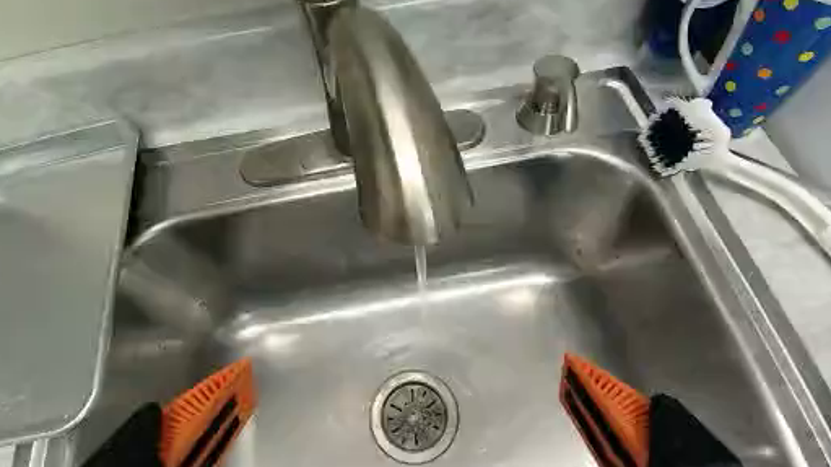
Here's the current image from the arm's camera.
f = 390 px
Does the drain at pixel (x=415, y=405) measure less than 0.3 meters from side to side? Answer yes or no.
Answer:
yes
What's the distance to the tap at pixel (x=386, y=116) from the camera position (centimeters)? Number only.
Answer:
16.0
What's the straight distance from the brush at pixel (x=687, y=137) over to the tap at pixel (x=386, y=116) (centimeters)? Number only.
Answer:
31.2
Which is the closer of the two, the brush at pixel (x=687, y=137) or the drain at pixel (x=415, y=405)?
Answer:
brush
